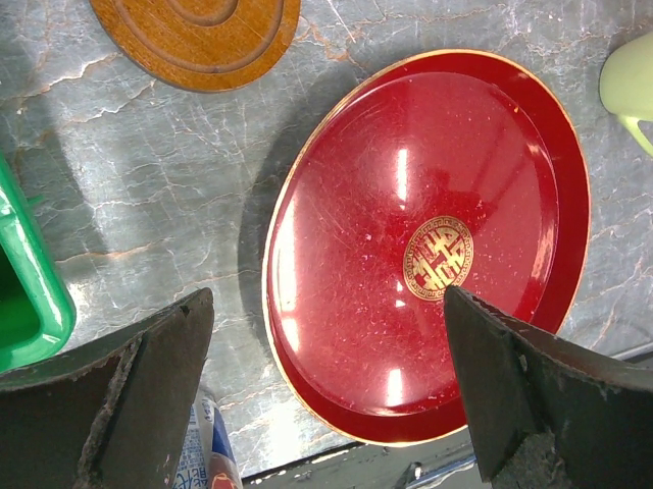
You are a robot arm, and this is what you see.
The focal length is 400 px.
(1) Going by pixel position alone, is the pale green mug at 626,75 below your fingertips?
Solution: no
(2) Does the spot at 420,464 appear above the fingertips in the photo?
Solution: no
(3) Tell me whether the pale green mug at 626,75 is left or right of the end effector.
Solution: right
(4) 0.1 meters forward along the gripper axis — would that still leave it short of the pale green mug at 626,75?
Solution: yes
